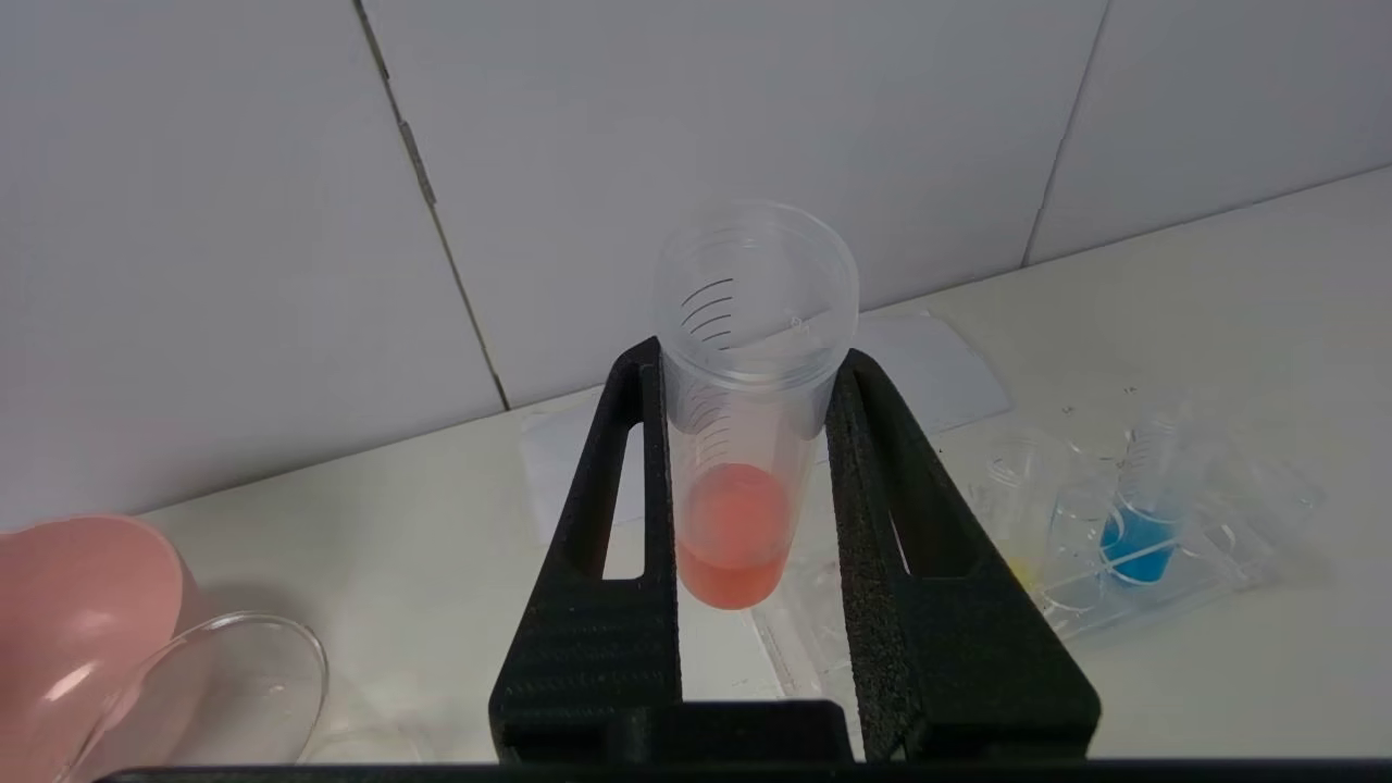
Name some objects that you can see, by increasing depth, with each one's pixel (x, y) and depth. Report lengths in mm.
- clear glass beaker: [235, 688], 337 mm
- clear glass beaker: [1072, 569], 349 mm
- pink bowl: [84, 600], 350 mm
- white paper sheet: [946, 385], 449 mm

